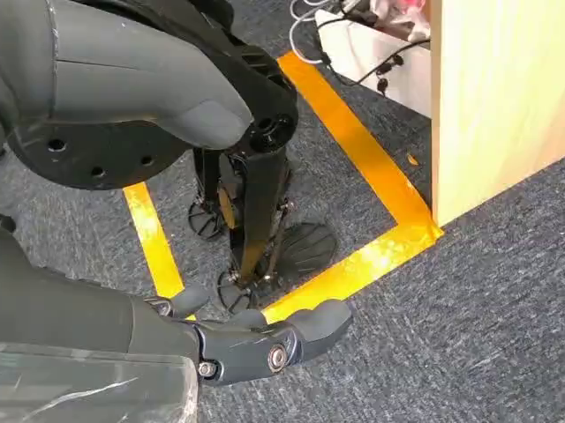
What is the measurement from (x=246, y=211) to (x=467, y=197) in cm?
33.2

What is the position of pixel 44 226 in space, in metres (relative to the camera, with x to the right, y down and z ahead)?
(-0.585, 0.036, 0.888)

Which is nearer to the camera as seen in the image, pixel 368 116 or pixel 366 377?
pixel 366 377

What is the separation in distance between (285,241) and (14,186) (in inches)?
31.60

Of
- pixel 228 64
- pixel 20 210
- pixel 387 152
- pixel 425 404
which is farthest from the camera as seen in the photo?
pixel 20 210

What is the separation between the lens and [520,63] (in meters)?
0.368

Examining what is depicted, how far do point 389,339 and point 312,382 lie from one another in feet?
0.430

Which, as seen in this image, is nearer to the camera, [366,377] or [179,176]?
[366,377]

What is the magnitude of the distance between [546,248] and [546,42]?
32.2cm

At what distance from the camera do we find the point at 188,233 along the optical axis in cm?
77.6

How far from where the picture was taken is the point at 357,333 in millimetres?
588

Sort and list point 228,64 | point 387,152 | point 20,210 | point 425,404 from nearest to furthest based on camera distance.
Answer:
point 228,64
point 425,404
point 387,152
point 20,210

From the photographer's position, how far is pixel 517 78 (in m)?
0.386

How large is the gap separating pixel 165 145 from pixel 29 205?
0.895 m

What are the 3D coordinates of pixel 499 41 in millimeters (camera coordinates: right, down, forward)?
(178, -140, 330)

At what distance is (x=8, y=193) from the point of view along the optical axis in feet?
3.182

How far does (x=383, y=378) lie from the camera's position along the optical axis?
0.555 meters

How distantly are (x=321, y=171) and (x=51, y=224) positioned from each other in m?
0.665

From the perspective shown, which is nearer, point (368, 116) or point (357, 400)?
point (357, 400)

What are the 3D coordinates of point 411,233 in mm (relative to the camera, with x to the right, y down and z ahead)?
(205, 35, 629)

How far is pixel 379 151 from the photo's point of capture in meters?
0.703

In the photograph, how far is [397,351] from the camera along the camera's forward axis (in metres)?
0.564

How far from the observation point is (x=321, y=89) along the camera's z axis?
0.792m
